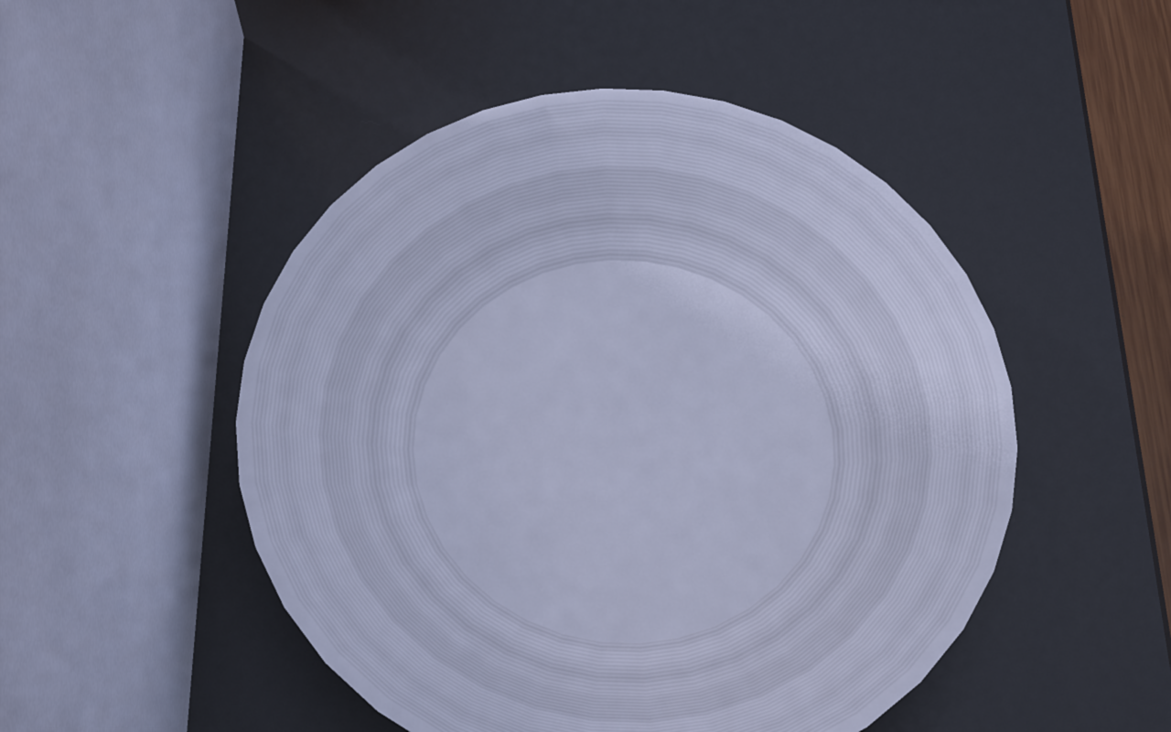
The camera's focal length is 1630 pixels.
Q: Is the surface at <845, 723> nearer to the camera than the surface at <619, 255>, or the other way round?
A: The surface at <845, 723>
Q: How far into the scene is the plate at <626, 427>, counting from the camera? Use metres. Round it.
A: 0.36 metres
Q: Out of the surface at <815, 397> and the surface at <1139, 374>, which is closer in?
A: The surface at <815, 397>
